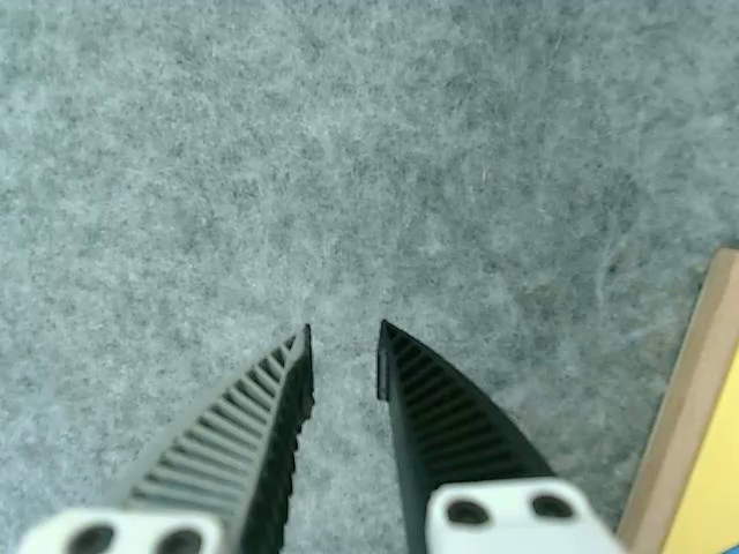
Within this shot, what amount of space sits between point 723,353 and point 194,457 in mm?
139

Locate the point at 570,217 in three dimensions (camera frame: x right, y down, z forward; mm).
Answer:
(58, -14, 144)

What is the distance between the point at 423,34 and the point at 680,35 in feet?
0.222

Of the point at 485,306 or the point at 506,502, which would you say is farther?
the point at 485,306

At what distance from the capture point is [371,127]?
0.139 meters

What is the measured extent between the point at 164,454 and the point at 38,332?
3.09 inches

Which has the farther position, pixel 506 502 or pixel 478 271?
pixel 478 271

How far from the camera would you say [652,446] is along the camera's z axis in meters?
0.152

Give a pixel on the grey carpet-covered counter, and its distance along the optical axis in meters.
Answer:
(346,139), 0.139 meters

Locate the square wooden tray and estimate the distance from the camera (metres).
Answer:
(676, 439), 0.147 metres

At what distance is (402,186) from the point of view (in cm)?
14.1

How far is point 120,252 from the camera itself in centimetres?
14.0

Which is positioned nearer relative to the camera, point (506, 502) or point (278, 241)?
point (506, 502)

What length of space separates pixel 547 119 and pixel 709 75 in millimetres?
44

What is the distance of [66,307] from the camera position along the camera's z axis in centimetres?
14.2

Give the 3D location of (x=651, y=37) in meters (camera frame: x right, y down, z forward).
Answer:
(0.077, -0.061, 0.138)

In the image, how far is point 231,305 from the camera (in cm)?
14.4

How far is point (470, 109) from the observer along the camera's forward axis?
13.9 cm

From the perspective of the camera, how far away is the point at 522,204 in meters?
0.143
